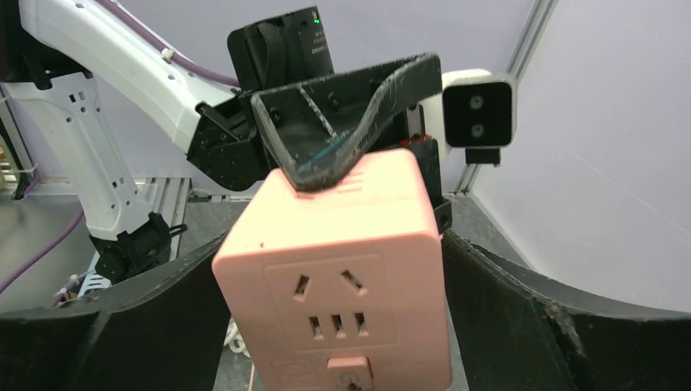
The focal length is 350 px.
What depth would a depth sensor at the camera report for point (163,35)? No need to be exact.
Answer: The camera is separated from point (163,35) by 611 mm.
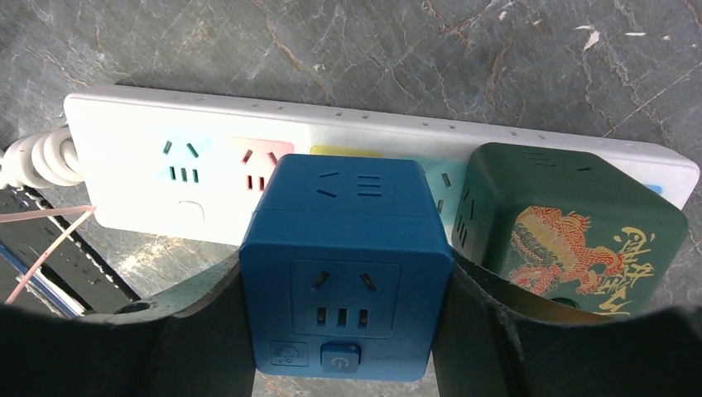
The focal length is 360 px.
What depth would a depth sensor at the camera report for point (198,370)? No need to be exact.
Answer: The camera is separated from point (198,370) by 76 mm.
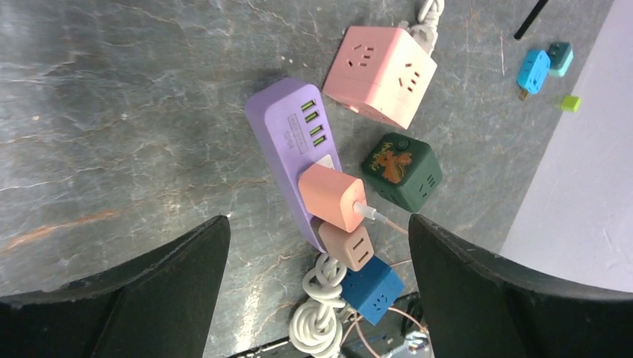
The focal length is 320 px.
What depth would a depth sensor at the camera report for point (610,39)? No need to be exact.
Answer: The camera is separated from point (610,39) by 662 mm.
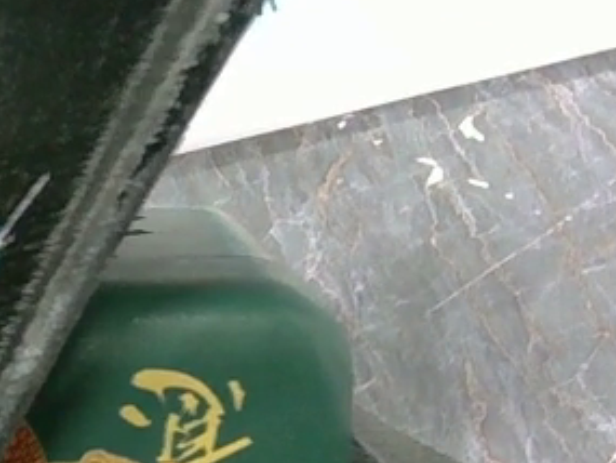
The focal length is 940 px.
What depth would a depth sensor at the camera report for point (565,206)? No need to be exact.
Answer: The camera is separated from point (565,206) by 409 mm.
